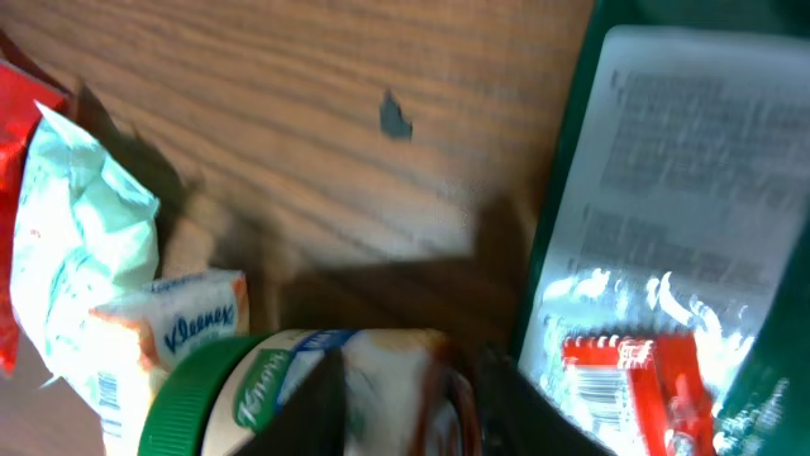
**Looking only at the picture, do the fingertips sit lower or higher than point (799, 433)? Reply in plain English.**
The fingertips are higher in the picture.

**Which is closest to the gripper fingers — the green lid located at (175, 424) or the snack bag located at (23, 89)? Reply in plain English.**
Go with the green lid.

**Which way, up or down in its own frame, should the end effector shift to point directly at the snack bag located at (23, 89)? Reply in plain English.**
Move up.

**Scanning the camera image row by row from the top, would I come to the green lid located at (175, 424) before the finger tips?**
No.

